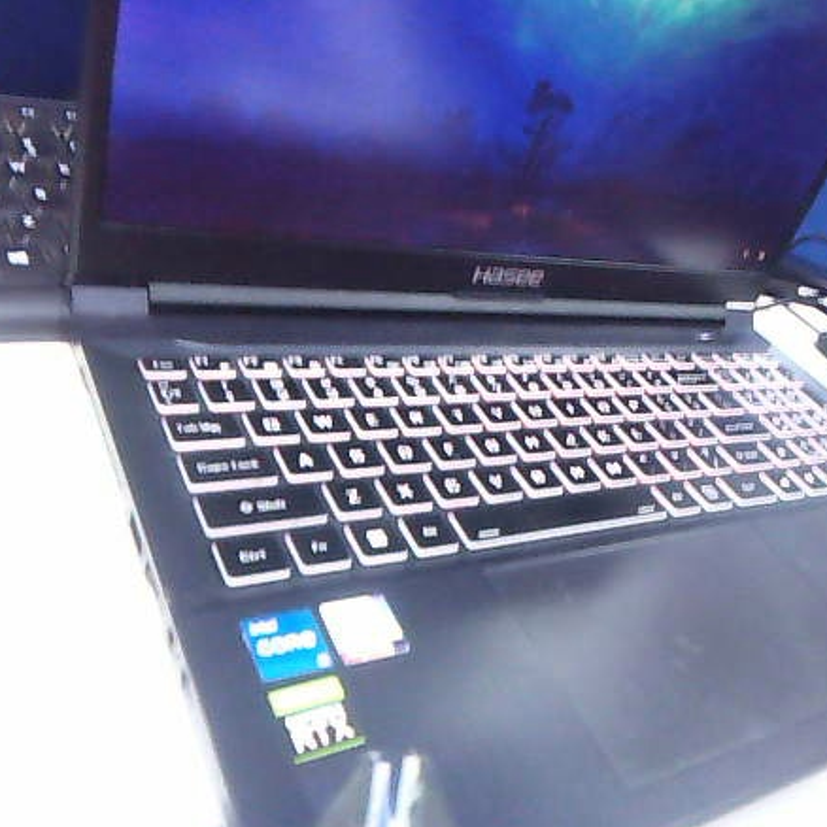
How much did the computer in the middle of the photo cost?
I can't tell what it cost from the photo.
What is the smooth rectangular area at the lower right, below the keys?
It is a touchpad.
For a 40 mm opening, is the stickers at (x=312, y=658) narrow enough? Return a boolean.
true
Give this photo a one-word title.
Laptop
